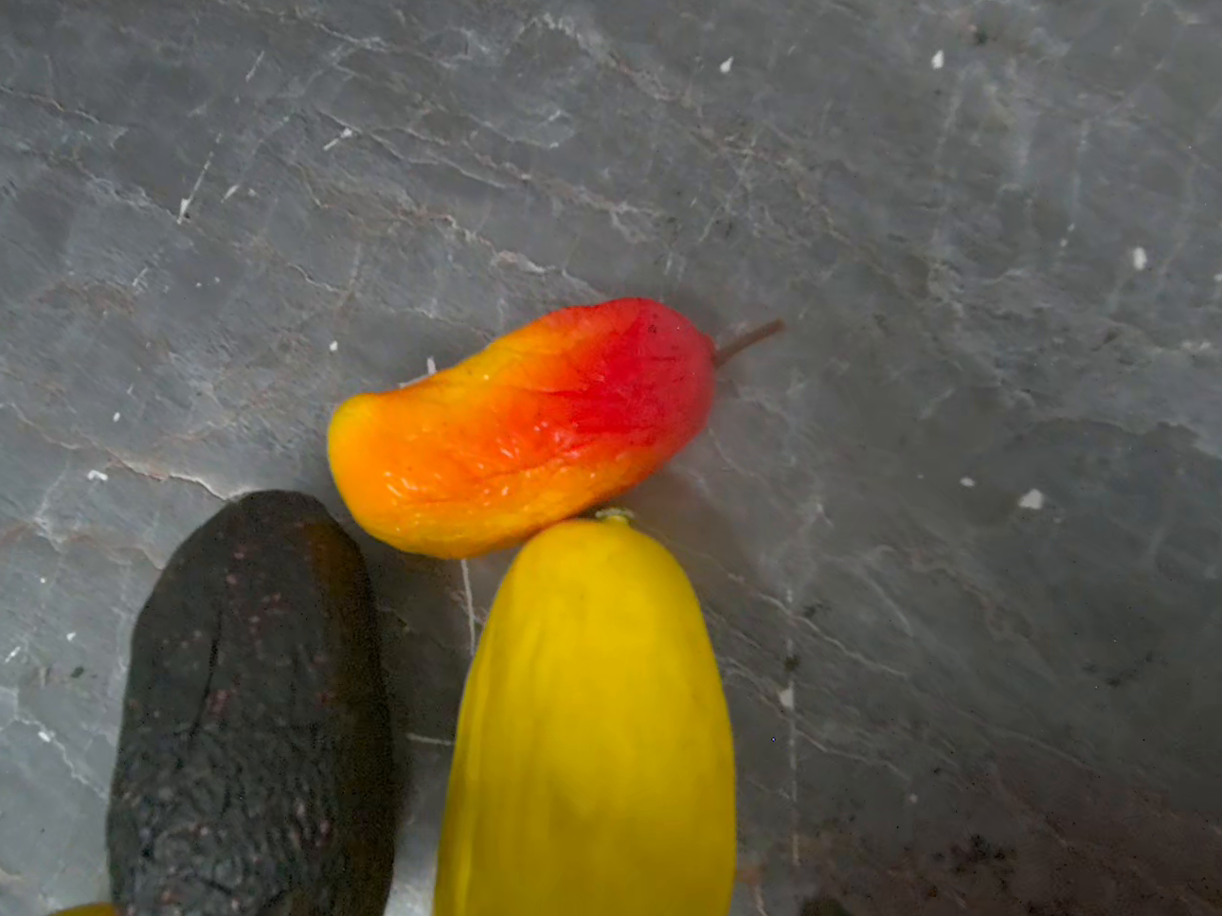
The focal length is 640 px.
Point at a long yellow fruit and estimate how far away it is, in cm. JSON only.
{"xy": [585, 861], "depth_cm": 10.8}
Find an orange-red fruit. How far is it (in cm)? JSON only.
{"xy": [515, 439], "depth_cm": 12.2}
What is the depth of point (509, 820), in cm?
11.1
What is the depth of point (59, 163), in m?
0.165
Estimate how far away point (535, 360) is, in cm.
12.4
